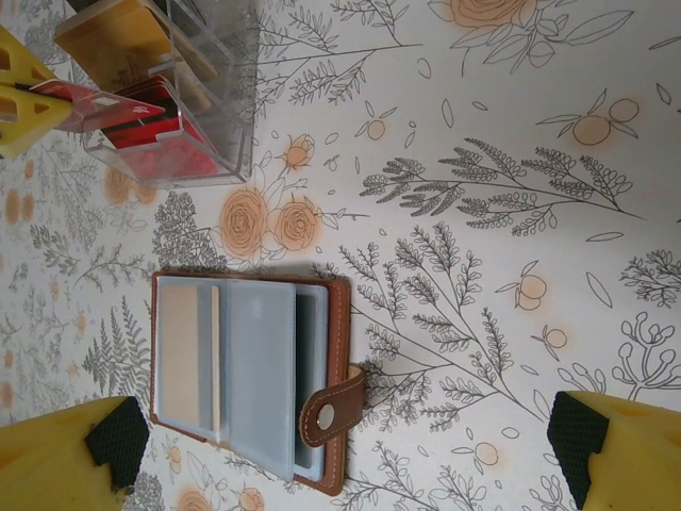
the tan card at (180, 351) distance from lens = 0.258 m
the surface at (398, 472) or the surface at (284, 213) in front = The surface at (398, 472)
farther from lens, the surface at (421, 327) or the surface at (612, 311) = The surface at (421, 327)
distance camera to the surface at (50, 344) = 0.387 m
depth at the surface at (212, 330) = 0.242 m
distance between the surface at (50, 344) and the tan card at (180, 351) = 0.218 m
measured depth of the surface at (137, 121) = 0.234 m
